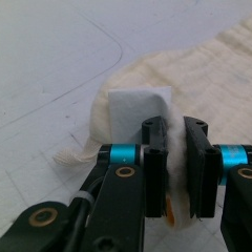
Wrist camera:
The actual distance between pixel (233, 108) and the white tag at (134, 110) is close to 0.069 m.
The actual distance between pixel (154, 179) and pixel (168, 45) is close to 0.147 m.
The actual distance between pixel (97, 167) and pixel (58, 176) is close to 0.053 m.
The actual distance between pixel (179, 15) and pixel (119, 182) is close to 0.209 m.
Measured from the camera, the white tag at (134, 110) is 0.118 m away.
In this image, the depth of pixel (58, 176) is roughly 0.128 m.
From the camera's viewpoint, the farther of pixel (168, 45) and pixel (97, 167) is pixel (168, 45).
